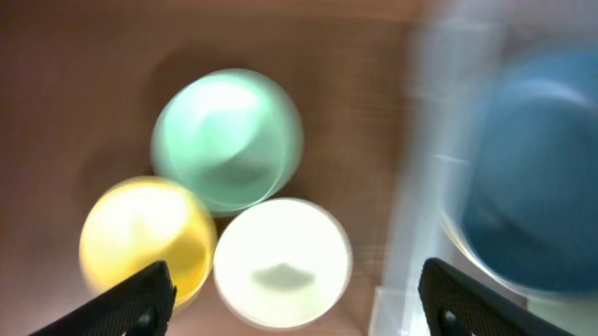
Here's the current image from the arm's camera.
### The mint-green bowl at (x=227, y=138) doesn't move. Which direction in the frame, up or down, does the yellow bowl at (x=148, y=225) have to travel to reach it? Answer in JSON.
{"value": "up"}

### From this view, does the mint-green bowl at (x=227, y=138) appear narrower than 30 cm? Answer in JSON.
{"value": true}

